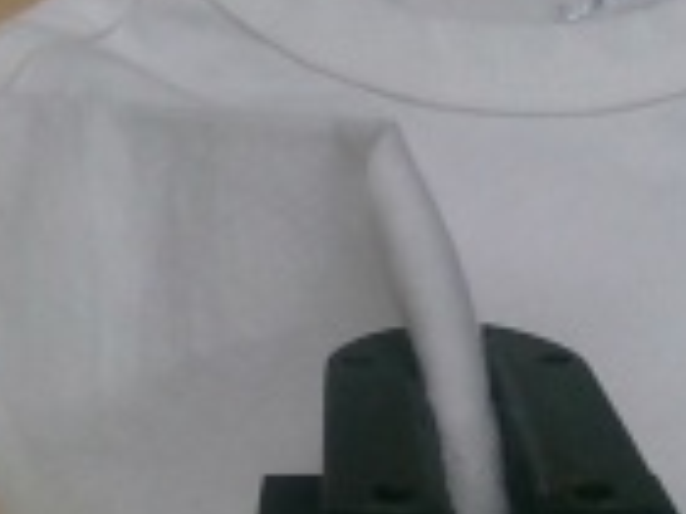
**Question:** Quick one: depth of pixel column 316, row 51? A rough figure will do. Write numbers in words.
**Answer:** Seven inches.

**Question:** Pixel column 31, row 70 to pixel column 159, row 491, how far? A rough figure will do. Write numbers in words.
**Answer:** Three inches.

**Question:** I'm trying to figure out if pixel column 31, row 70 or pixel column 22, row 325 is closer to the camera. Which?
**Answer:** Pixel column 22, row 325.

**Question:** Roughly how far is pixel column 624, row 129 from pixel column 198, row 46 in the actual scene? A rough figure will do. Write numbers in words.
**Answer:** Three inches.

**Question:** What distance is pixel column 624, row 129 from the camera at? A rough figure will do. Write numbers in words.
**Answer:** Seven inches.

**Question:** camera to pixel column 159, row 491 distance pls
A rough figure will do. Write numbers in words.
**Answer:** Five inches.

